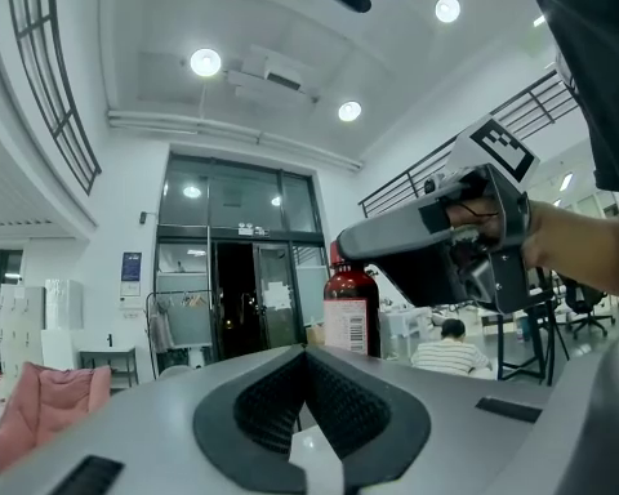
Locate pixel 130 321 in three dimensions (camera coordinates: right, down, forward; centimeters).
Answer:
(-277.2, 114.3, 226.2)

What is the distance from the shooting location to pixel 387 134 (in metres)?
5.155

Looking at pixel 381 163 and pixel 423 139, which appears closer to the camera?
pixel 423 139

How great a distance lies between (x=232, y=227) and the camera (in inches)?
156.02

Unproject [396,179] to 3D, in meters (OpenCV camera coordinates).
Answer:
(2.319, -1.811, 4.843)

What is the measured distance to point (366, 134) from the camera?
5.625 metres

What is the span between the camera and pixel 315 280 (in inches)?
186.98

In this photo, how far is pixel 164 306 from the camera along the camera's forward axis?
2.633m

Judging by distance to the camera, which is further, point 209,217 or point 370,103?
point 370,103

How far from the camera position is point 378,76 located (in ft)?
12.891

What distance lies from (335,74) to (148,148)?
4684 mm

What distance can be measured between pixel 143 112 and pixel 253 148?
2641mm

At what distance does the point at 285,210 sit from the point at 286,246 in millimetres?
984

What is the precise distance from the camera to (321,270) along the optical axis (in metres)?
4.939

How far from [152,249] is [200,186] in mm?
1814

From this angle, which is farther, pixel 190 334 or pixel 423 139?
pixel 423 139

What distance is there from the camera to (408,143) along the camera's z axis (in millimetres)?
4566
